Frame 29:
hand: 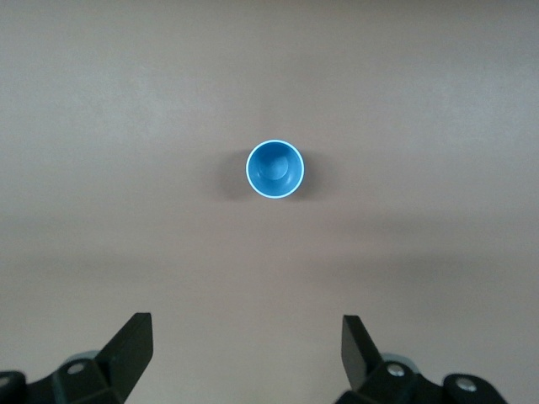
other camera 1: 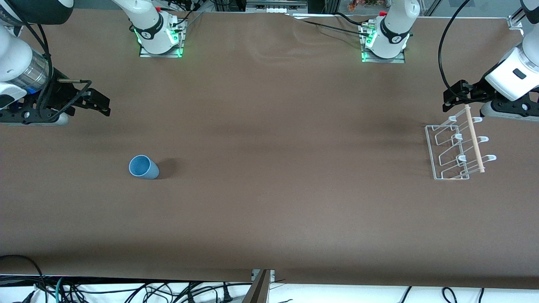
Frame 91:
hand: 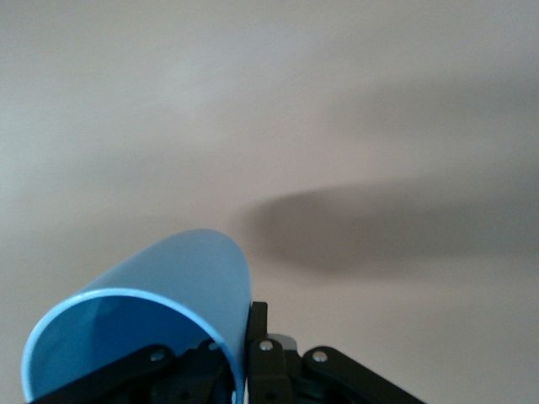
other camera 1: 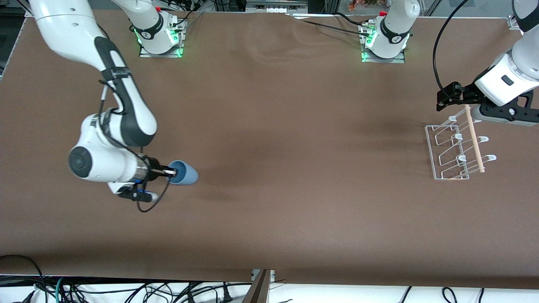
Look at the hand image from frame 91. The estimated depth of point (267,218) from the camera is 25.4 centimeters.
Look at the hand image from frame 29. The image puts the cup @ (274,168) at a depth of 54.1 centimeters.
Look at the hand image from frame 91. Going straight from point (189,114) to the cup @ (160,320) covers 14.4 centimeters.
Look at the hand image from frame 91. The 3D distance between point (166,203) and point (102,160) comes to 6.5 centimeters.
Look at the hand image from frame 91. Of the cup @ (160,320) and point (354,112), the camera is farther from point (354,112).
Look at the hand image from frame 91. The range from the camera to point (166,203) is 27.0 centimeters.
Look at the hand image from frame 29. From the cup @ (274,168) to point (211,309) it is 27.6 centimeters.
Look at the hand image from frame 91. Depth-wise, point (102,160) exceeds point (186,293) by 16.2 centimeters.
